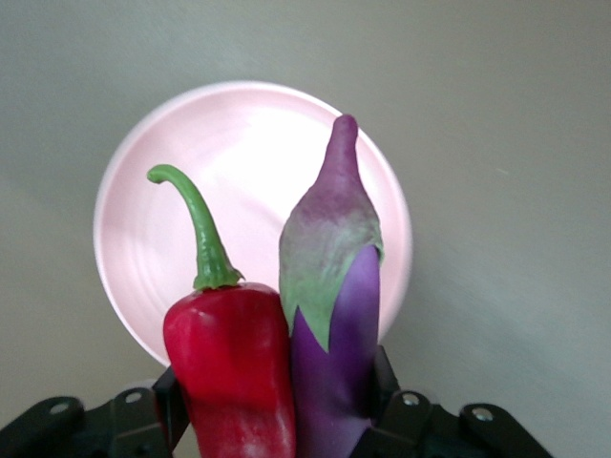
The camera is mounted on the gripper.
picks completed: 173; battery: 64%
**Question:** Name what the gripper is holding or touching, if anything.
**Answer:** A red pepper and a purple eggplant

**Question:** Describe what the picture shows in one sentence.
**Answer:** A black gripper holds a red pepper with a green stem and a purple eggplant side by side above a round pink plate on a plain gray surface.

**Question:** Camera-to-chili at pixel <229, 362> range (inches)? Digits only.
**Answer:** 4.6

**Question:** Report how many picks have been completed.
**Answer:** 173 picks

**Question:** Find the distance between the chili at pixel <229, 362> and point <189, 196>. Use inches. Digits only.
**Answer:** 2.4

